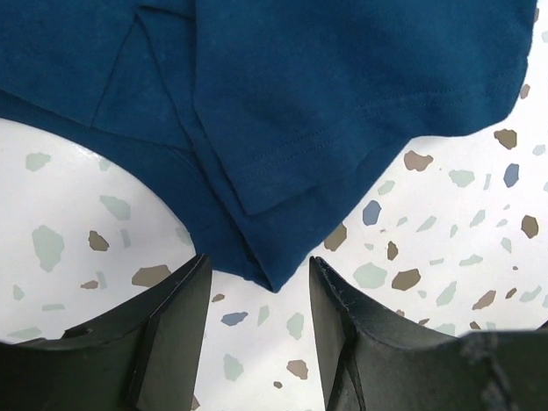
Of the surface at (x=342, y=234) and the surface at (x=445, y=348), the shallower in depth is the surface at (x=445, y=348).
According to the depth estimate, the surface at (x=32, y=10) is 5.4 inches from the camera.
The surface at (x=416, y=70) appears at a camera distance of 6.2 inches.
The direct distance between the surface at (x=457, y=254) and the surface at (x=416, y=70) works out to 5.3 inches.
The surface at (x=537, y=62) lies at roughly 7.9 inches from the camera.
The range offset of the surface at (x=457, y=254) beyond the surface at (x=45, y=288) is 2.0 inches.
